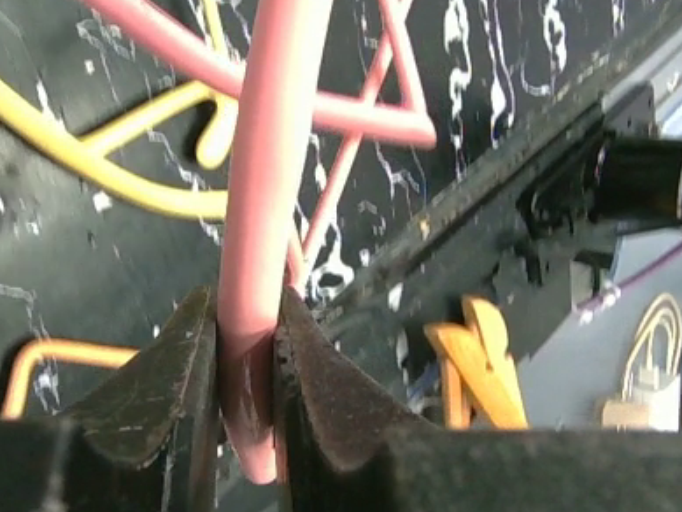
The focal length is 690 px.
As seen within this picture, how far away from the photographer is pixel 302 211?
29.1 centimetres

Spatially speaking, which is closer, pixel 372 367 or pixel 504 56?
pixel 372 367

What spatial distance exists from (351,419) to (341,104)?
9.4 centimetres

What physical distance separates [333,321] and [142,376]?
0.234 m

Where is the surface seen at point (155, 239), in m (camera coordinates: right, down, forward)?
(-0.065, -0.006, 0.236)

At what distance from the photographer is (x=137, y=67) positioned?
21.8 centimetres

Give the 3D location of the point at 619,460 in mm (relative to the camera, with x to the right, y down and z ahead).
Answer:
(13, 10, 35)

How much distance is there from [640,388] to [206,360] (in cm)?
60.3

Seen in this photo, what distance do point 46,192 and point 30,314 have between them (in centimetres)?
3.9

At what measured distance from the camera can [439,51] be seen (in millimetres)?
345

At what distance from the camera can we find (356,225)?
319mm

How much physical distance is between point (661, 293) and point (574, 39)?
12.15 inches

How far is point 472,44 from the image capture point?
36.7 centimetres

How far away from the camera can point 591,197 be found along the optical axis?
1.591ft

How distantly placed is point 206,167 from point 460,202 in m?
0.185

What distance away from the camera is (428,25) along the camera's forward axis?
335mm

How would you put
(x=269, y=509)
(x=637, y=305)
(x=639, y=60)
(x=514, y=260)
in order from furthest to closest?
(x=637, y=305)
(x=639, y=60)
(x=514, y=260)
(x=269, y=509)

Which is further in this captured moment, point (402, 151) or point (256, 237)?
point (402, 151)

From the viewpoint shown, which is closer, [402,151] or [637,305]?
[402,151]

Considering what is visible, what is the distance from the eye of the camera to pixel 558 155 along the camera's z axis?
46.9cm

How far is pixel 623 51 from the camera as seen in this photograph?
1.706 feet

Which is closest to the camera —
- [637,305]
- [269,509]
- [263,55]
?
[263,55]

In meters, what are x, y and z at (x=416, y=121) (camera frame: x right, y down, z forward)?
(0.018, -0.032, 0.167)
